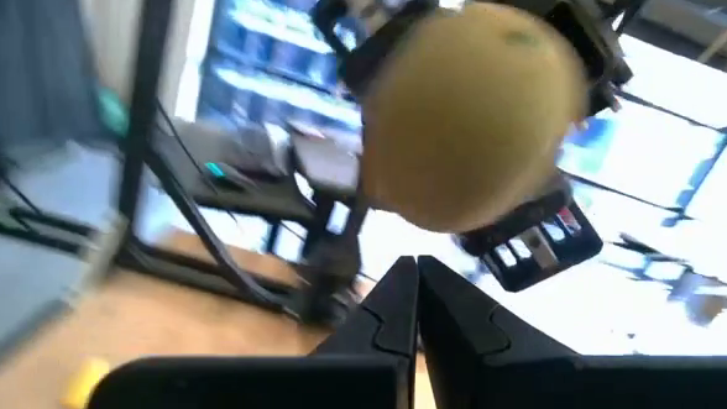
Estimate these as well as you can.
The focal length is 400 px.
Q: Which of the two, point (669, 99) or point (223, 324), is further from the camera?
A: point (669, 99)
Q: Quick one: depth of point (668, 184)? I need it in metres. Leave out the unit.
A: 3.4
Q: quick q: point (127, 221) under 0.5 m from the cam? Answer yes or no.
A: No.
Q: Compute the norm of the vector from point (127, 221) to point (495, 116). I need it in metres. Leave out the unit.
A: 0.7
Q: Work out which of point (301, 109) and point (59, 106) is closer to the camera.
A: point (59, 106)
